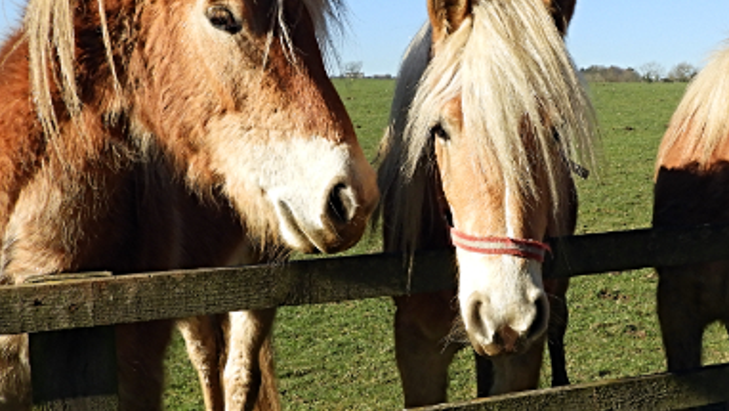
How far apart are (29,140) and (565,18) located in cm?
170

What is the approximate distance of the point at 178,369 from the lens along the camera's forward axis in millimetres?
6964

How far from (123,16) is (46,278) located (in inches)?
29.0

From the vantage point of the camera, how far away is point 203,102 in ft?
7.47

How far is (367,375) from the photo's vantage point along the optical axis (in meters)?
6.44

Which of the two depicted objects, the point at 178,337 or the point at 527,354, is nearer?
the point at 527,354

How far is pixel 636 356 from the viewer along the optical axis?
21.1 feet

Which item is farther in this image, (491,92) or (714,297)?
(714,297)

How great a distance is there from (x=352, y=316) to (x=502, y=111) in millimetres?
6121

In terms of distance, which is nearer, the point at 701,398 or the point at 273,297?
the point at 273,297

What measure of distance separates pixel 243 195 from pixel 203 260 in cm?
114

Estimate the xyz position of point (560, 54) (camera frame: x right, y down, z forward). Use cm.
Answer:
(61, -47, 254)

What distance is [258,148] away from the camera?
218 cm

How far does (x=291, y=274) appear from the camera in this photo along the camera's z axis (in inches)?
87.3

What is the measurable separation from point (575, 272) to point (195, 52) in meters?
1.29

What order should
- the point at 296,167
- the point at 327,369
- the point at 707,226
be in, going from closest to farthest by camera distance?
the point at 296,167 < the point at 707,226 < the point at 327,369

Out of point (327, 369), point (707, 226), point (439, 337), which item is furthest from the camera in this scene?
point (327, 369)

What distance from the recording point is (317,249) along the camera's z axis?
7.24 ft

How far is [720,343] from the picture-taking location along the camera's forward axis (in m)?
6.74

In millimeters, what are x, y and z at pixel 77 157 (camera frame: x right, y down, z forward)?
(-764, -131, 2412)

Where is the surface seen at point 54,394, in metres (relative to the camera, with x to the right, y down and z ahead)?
(-0.71, 0.44, 2.11)

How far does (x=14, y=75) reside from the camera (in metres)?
2.51

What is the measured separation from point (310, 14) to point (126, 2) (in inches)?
19.4
